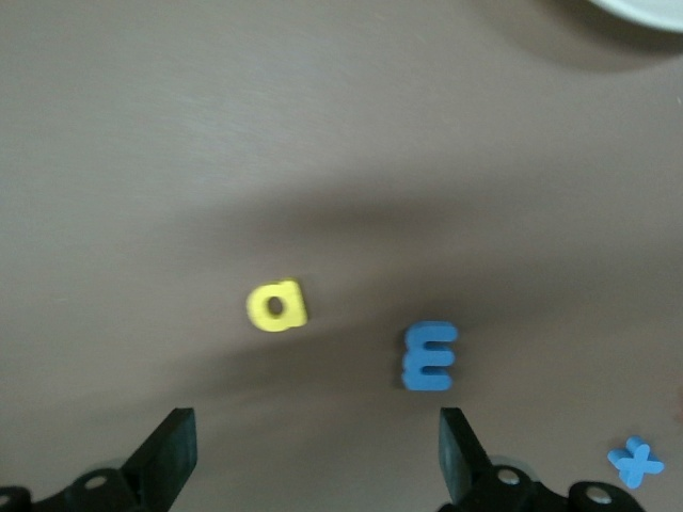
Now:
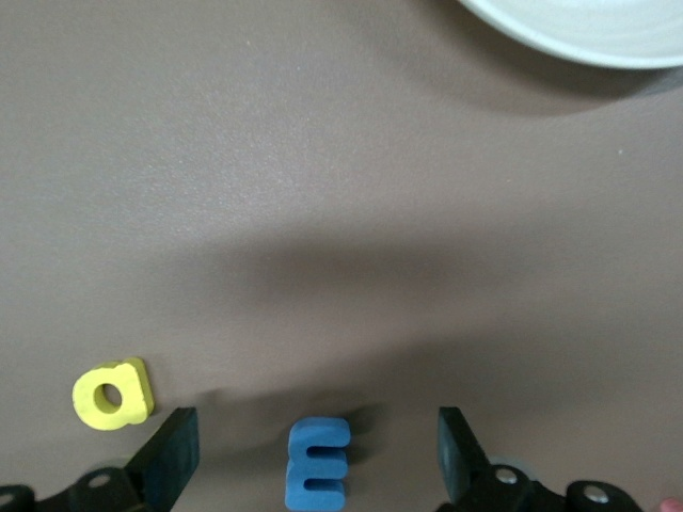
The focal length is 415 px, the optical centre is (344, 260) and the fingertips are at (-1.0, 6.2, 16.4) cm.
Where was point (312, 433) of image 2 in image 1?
[426, 332]
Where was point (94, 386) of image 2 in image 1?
[263, 298]
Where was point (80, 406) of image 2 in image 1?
[252, 314]
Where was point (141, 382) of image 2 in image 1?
[299, 295]
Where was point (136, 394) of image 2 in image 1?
[296, 304]
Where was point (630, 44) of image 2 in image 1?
out of view
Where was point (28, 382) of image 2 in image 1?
[209, 297]
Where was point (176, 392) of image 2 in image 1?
[323, 303]
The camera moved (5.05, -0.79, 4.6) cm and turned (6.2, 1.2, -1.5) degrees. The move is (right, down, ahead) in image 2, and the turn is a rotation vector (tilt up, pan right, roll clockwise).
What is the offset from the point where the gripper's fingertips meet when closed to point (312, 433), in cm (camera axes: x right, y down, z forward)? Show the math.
Same point in image 1: (426, 332)
Lens distortion: small
Corrected for the turn = (426, 332) rotated by (-6.2, -1.2, 1.5) degrees = (416, 381)
Parallax in x = 416 − 312 = 104 px
Pixels from centre = 416 − 344 = 72 px
Depth = (focal length × move right − pixels from centre × move ahead) ÷ parallax = (415 × 5.05 − 72 × 4.6) ÷ 104 = (2095.75 − 331.2) ÷ 104 = 1764.55 ÷ 104 = 17.0 cm
Right of the camera = (x − centre x) × depth ÷ focal length = (312 − 344) × 17.0 ÷ 415 = -1.3 cm
Down from the camera = (y − centre y) × depth ÷ focal length = (433 − 260) × 17.0 ÷ 415 = 7.1 cm
From the fingertips = (right, down, depth) − fingertips = (-1.3, 7.1, 17.0) − (-1.0, 6.2, 16.4) = (-0.3, 0.9, 0.6) cm
Is that point where the fingertips would close? yes
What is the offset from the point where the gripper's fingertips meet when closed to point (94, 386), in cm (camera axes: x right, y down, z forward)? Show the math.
Same point in image 1: (263, 298)
Lens distortion: small
Corrected for the turn = (263, 298) rotated by (-6.2, -1.2, 1.5) degrees = (251, 342)
Parallax in x = 251 − 94 = 157 px
Pixels from centre = 251 − 344 = -93 px
Depth = (focal length × move right − pixels from centre × move ahead) ÷ parallax = (415 × 5.05 − (-93) × 4.6) ÷ 157 = (2095.75 − (-427.8)) ÷ 157 = 2523.55 ÷ 157 = 16.1 cm
Right of the camera ≈ -9.8 cm
Down from the camera ≈ 5.0 cm
From the fingertips = (right, down, depth) − fingertips = (-9.8, 5.0, 16.1) − (-1.0, 6.2, 16.4) = (-8.8, -1.2, -0.3) cm
Is that point where the fingertips would close? no
